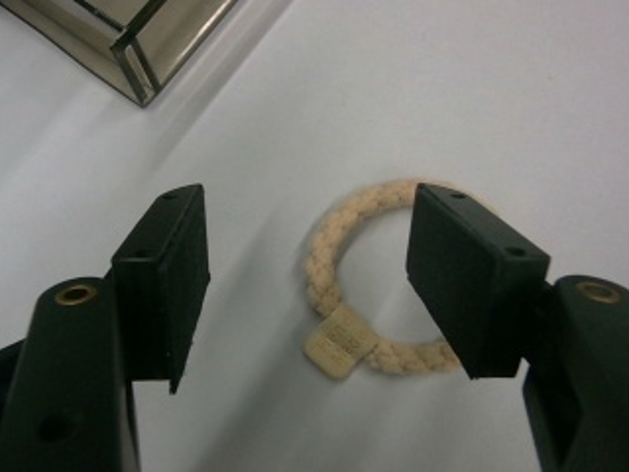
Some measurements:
A string stretched from pixel (63, 122) to pixel (588, 24) would measure 17 cm.
The z-distance from the camera to pixel (63, 122) is 13 cm.
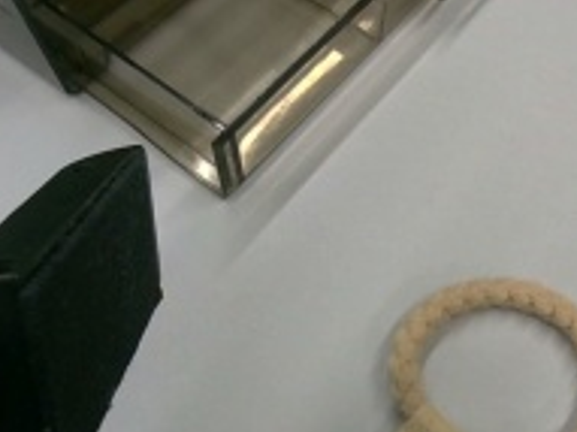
A string stretched from pixel (261, 182) to pixel (4, 161) would measure 8 cm.
The z-distance from the camera to pixel (4, 161) is 22 cm.
